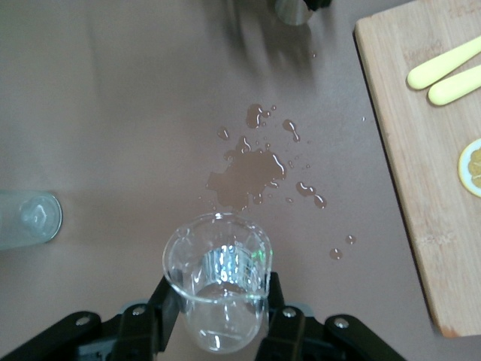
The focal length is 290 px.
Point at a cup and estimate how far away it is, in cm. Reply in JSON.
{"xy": [31, 213], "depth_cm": 34.9}
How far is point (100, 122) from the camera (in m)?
0.385
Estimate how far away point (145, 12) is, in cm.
38.0
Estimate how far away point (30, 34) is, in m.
0.418
